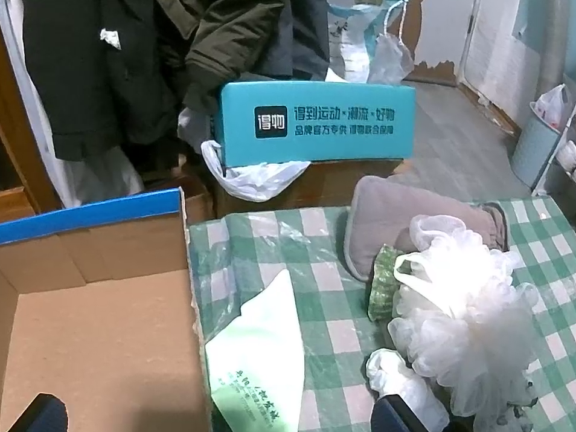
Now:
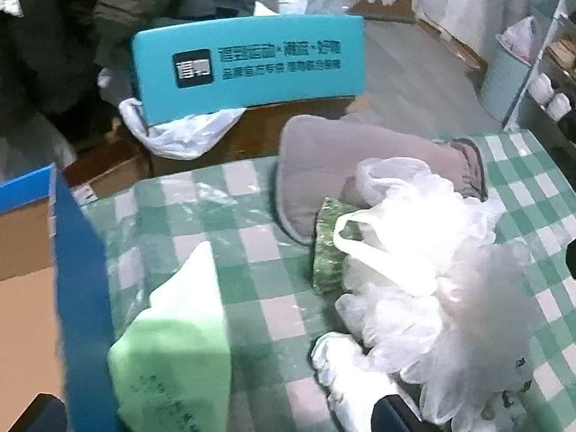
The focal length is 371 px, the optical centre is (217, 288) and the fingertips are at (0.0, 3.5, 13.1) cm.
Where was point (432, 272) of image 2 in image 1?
[463, 301]
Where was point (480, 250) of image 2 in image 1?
[499, 287]
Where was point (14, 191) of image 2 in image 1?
[135, 204]
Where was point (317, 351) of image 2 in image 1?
[372, 362]
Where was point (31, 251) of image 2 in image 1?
[136, 259]
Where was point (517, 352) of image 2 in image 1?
[526, 374]
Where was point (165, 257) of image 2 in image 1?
[252, 278]
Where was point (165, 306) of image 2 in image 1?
[252, 318]
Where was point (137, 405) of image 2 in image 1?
[227, 393]
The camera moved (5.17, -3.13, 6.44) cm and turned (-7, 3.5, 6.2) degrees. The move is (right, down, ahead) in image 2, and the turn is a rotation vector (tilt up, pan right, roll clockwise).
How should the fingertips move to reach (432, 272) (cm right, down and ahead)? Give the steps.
In image 1: (463, 301)
Lens distortion: large, but it has little effect on this depth
Without the rotation = (463, 301) rotated by (7, -3.5, -6.2) degrees = (431, 231)
Parallax in y = 231 − 272 = -41 px
Pixels from centre = 231 − 288 = -57 px
Depth = (focal length × move down − pixels from centre × move ahead) / parallax = (371 × (-3.13) − (-57) × 6.44) / (-41) = (-1161.23 − (-367.08)) / (-41) = -794.15 / (-41) = 19.4 cm
Right of the camera ≈ 12.8 cm
Down from the camera ≈ -1.0 cm
Offset = (right, down, depth) − fingertips = (12.8, -1.0, 19.4) − (0.0, 3.5, 13.1) = (12.8, -4.5, 6.3) cm
Between the fingers? no
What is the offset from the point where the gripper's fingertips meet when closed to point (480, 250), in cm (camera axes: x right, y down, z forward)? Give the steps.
In image 1: (499, 287)
Lens distortion: large, but it has little effect on this depth
Without the rotation = (499, 287) rotated by (7, -3.5, -6.2) degrees = (464, 214)
Parallax in y = 214 − 250 = -36 px
Pixels from centre = 214 − 288 = -74 px
Depth = (focal length × move down − pixels from centre × move ahead) / parallax = (371 × (-3.13) − (-74) × 6.44) / (-36) = (-1161.23 − (-476.56)) / (-36) = -684.67 / (-36) = 19.0 cm
Right of the camera ≈ 16.6 cm
Down from the camera ≈ -2.4 cm
Offset = (right, down, depth) − fingertips = (16.6, -2.4, 19.0) − (0.0, 3.5, 13.1) = (16.6, -5.9, 5.9) cm
Between the fingers? no
